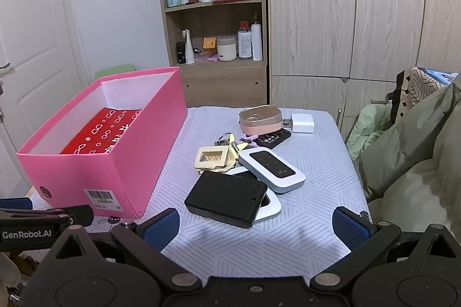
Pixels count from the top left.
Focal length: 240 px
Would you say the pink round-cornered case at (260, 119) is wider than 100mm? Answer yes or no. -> No.
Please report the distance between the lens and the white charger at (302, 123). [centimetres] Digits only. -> 42.3
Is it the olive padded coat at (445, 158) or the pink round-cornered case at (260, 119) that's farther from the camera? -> pink round-cornered case
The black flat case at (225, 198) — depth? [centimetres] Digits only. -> 27.2
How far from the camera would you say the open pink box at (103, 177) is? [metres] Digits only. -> 0.226
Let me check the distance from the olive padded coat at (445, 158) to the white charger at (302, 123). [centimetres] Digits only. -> 25.4
